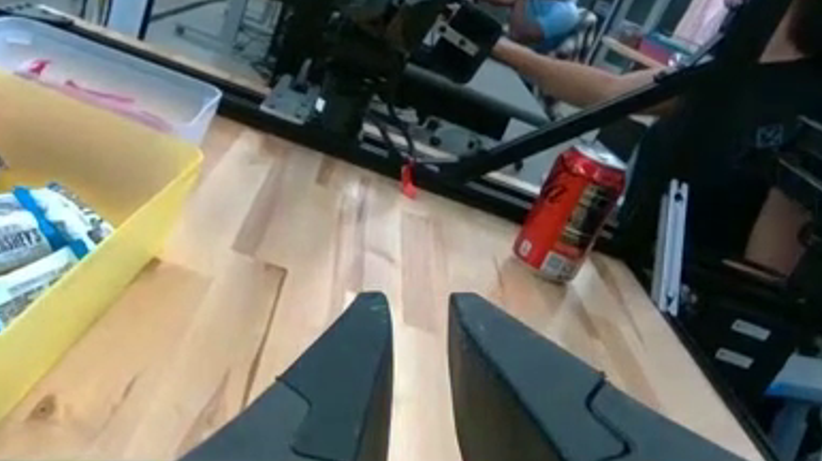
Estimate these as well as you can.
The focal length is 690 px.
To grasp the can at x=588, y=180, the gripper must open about 6.3 cm.
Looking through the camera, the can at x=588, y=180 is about 60.8 cm away.
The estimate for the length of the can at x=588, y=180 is 12.7 cm.
